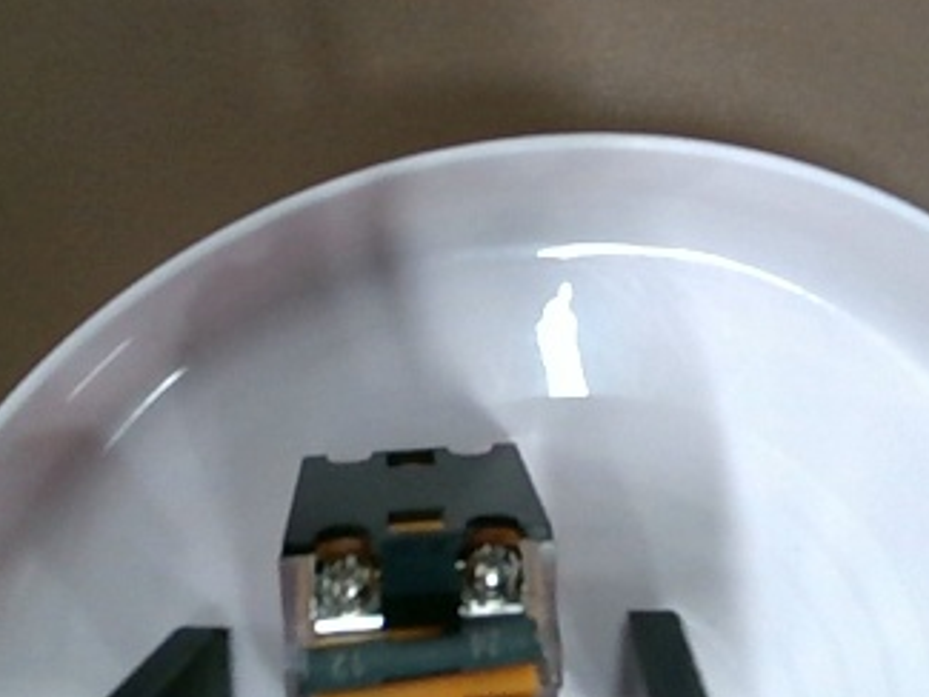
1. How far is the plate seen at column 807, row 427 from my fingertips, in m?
That's about 0.067 m.
